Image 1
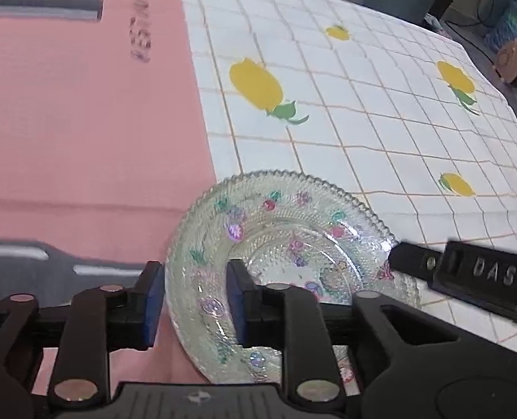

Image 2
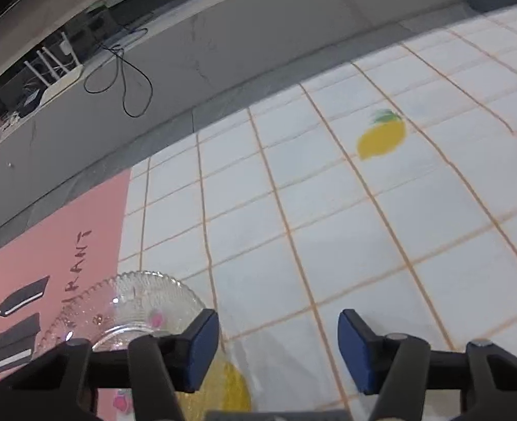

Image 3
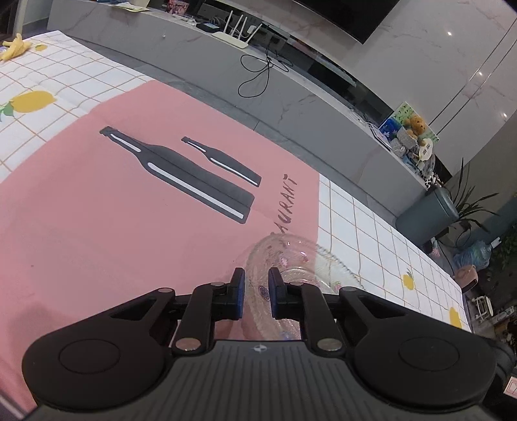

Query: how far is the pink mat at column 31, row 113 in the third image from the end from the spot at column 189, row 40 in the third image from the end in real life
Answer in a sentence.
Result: It's about 16.9 centimeters.
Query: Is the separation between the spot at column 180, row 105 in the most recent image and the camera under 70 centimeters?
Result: yes
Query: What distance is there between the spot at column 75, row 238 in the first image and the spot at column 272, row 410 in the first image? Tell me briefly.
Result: ~18.9 centimeters
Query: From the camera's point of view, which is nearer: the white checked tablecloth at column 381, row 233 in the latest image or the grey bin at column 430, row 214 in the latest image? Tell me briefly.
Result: The white checked tablecloth, it seems.
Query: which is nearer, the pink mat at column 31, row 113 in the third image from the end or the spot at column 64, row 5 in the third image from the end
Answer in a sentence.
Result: The pink mat at column 31, row 113 in the third image from the end is closest.
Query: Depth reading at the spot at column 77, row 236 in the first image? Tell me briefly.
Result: 21.8 centimeters, roughly.
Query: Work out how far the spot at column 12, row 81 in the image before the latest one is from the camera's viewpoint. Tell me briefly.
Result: Estimated at 132.3 centimeters.
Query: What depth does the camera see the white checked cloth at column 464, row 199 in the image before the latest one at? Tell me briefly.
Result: Roughly 18.2 centimeters.
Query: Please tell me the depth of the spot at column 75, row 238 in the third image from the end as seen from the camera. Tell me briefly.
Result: 21.6 centimeters.
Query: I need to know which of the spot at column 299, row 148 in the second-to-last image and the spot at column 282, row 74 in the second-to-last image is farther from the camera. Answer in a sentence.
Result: The spot at column 282, row 74 in the second-to-last image is the farther one.
